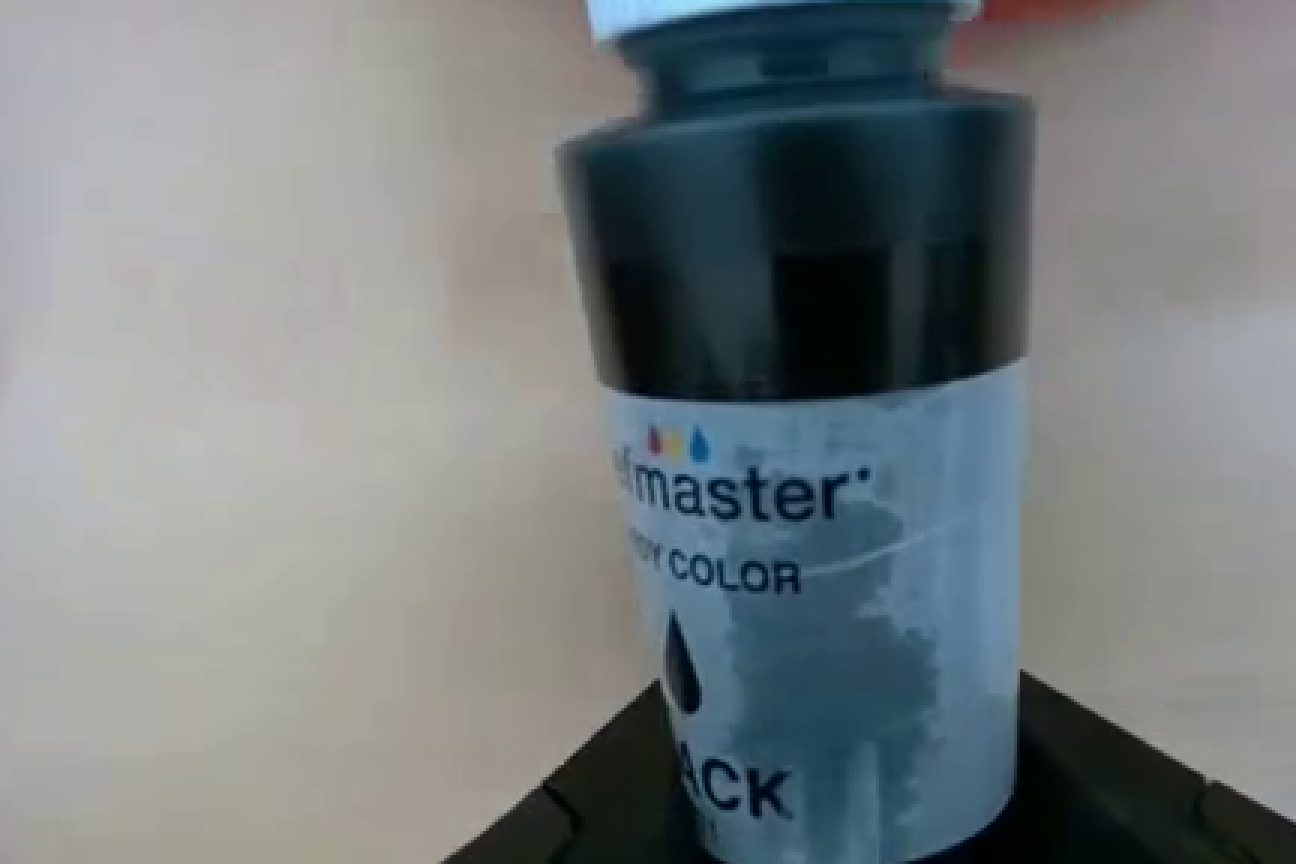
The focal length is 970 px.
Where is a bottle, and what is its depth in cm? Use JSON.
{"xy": [802, 208], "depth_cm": 5.8}
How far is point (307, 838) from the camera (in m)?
0.12
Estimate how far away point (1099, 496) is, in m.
0.11
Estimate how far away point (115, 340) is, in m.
0.11
